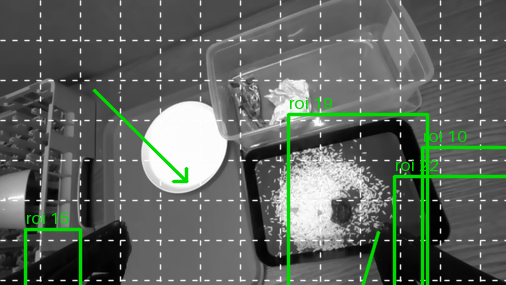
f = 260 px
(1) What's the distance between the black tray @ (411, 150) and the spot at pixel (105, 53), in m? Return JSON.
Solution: {"estimate_m": 0.670}
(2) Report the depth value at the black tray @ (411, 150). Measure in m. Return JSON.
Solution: {"estimate_m": 0.393}
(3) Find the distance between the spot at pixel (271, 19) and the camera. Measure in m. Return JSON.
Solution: {"estimate_m": 0.568}
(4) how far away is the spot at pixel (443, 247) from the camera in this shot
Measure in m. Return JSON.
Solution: {"estimate_m": 0.362}
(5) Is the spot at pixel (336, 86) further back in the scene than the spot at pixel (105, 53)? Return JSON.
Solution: {"estimate": false}
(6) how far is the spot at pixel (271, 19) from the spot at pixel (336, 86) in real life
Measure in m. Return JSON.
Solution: {"estimate_m": 0.224}
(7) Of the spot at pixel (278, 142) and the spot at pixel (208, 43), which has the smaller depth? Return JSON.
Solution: {"estimate": "spot at pixel (278, 142)"}
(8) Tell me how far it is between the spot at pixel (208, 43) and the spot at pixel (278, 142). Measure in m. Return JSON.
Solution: {"estimate_m": 0.311}
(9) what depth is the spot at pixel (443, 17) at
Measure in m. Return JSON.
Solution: {"estimate_m": 0.461}
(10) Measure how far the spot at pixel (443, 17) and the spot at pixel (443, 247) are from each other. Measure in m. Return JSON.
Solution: {"estimate_m": 0.395}
